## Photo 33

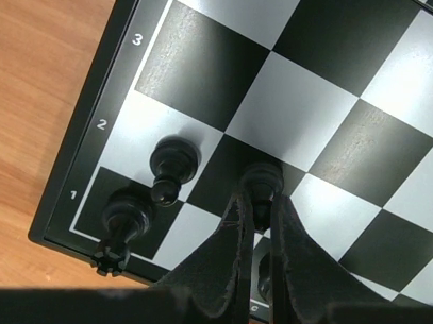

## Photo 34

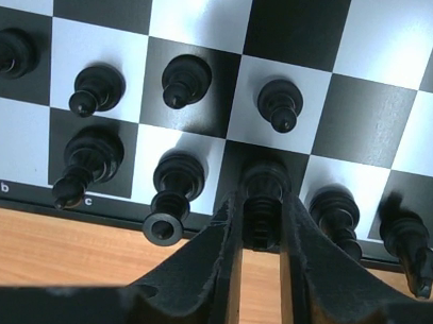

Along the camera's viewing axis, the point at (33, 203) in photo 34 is 18.6 cm out.
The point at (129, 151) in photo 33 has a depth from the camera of 15.8 cm.
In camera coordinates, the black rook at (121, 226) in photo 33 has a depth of 16.0 cm.
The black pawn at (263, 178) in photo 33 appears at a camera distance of 15.1 cm.
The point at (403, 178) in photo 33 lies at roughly 15.3 cm from the camera.
